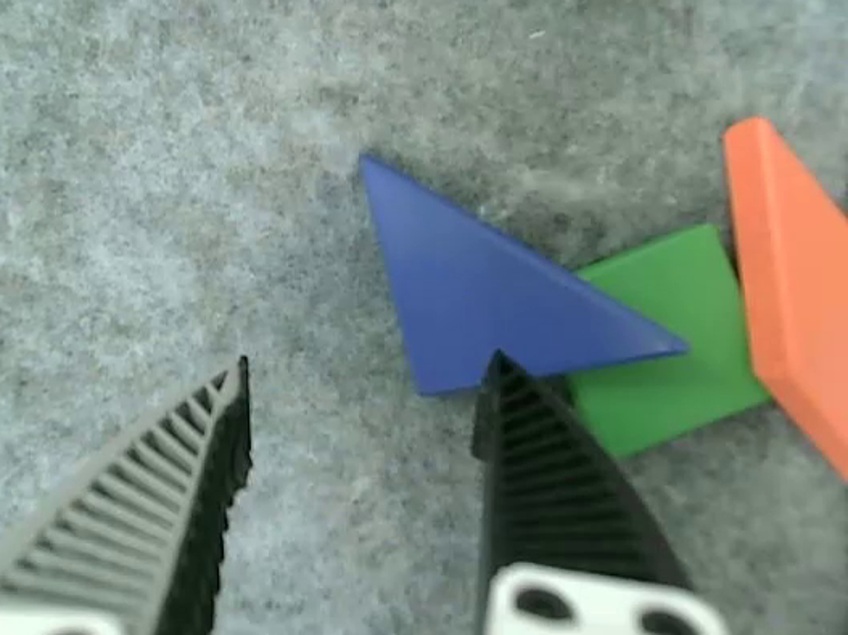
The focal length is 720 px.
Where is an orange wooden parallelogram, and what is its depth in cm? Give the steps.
Location: (792, 280)
Edge pixels: (779, 137), (818, 448)
Apparent span = √((818 − 779)² + (448 − 137)²) = 313 px
Actual span ≈ 5.9 cm
Depth = focal length × actual span / apparent span = 720 × 5.9 / 313 = 13.6 cm
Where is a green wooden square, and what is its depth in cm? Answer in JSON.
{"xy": [707, 315], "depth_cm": 13.6}
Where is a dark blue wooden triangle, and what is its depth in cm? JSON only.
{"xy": [486, 290], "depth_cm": 13.3}
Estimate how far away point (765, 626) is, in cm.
14.7
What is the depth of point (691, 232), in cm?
13.6
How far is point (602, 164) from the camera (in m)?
0.147
